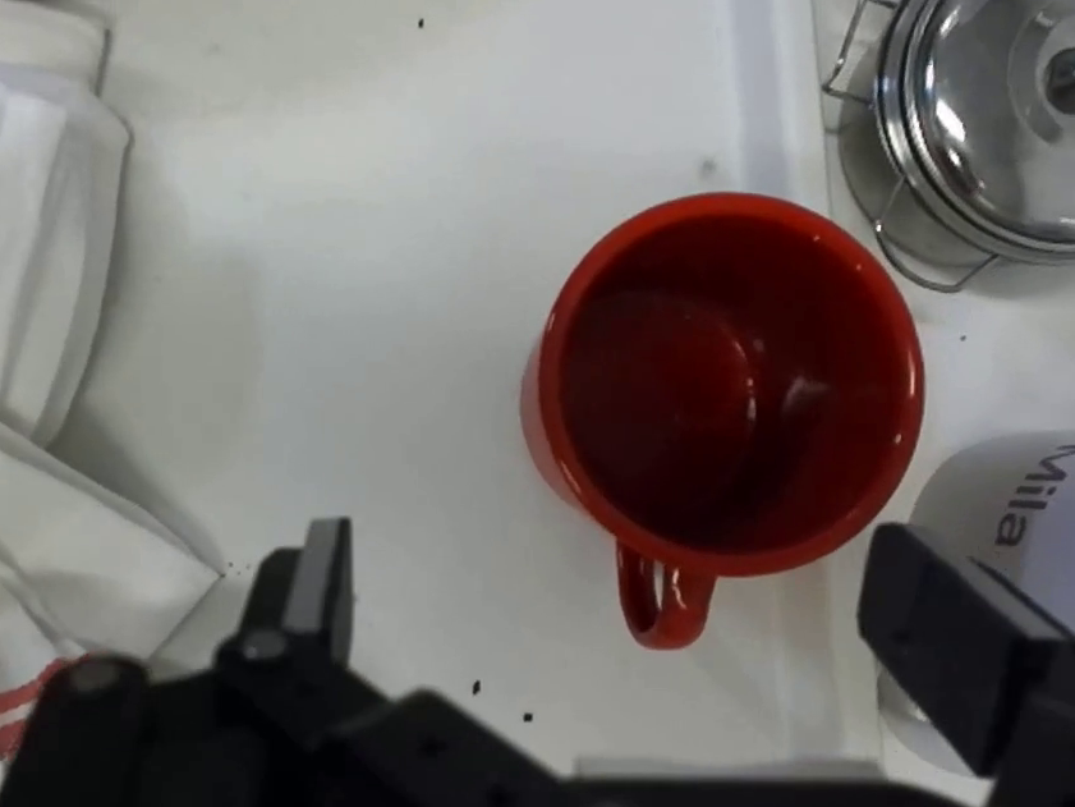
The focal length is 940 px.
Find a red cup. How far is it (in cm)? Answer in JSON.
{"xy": [727, 390], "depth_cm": 29.2}
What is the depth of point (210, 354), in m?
0.301
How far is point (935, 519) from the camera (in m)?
0.290
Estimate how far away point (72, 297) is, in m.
0.273
